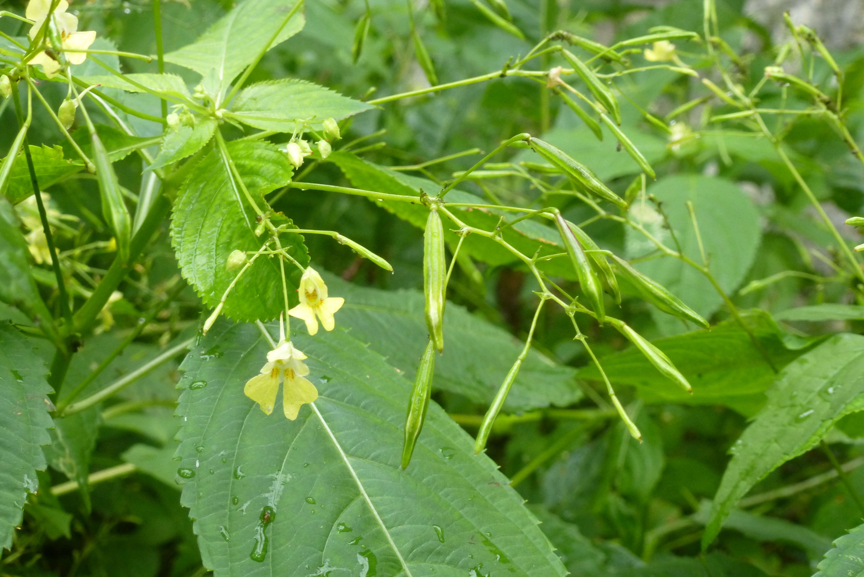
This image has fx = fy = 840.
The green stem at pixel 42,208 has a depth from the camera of 11.7 centimeters.
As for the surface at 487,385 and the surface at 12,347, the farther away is the surface at 487,385.
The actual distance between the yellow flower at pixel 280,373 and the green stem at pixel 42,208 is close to 4.1 centimeters.
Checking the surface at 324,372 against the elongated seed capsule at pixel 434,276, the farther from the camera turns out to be the surface at 324,372.
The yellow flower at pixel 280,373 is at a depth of 11.5 centimeters.
